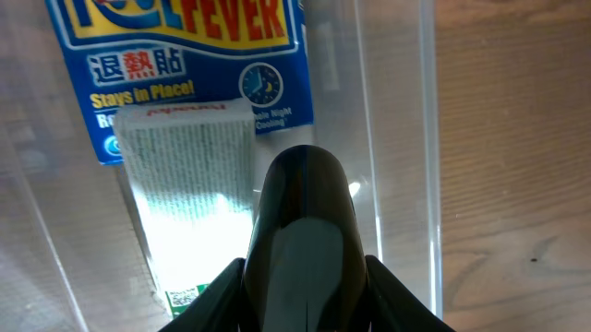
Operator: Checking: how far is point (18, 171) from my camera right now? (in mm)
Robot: Somewhere near 152 millimeters.
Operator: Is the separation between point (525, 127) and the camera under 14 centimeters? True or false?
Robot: false
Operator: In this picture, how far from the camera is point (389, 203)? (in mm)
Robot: Close to 213 millimeters.
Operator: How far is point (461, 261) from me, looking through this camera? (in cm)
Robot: Approximately 24.3 centimeters.
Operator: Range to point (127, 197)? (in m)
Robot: That's 0.168 meters.
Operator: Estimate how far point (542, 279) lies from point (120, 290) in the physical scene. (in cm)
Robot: About 34.7 centimeters.
